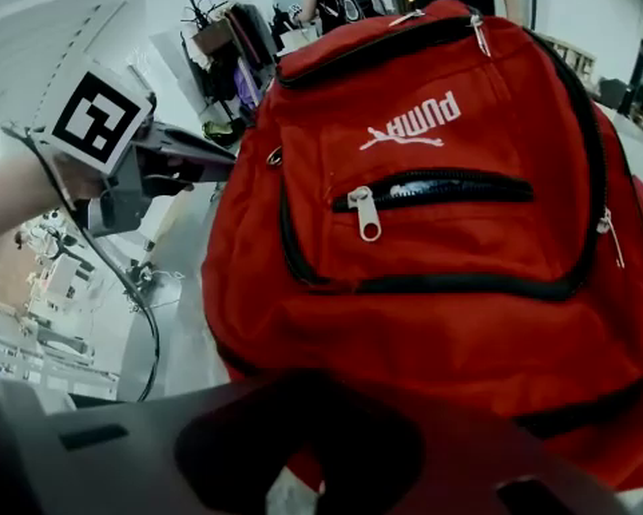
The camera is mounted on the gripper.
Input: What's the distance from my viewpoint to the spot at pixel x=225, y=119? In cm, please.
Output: 216.0
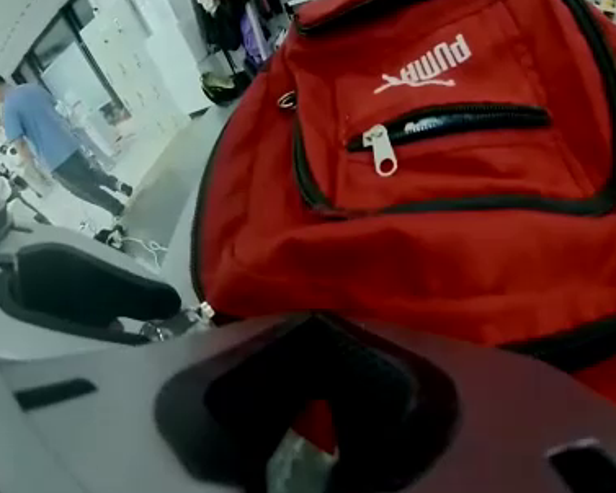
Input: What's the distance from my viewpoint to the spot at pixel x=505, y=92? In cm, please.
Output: 11.2
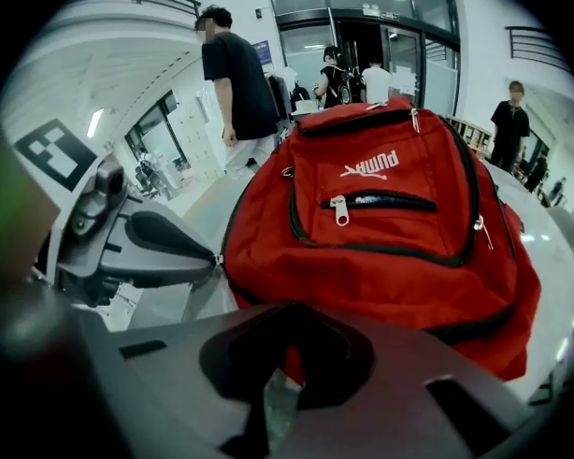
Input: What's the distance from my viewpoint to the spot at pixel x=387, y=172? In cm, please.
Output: 15.3
